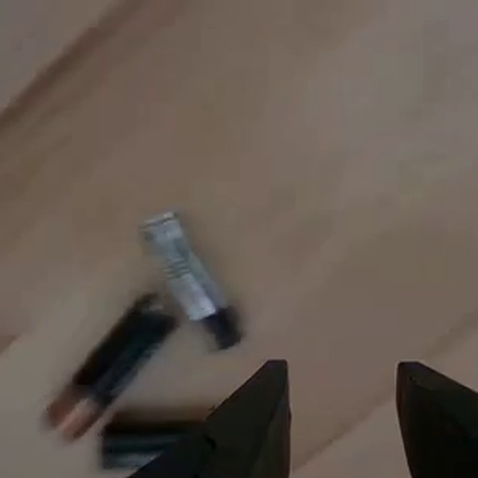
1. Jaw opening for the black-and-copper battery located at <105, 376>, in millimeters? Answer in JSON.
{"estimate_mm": 15}
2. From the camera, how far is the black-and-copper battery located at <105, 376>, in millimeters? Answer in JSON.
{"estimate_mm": 155}
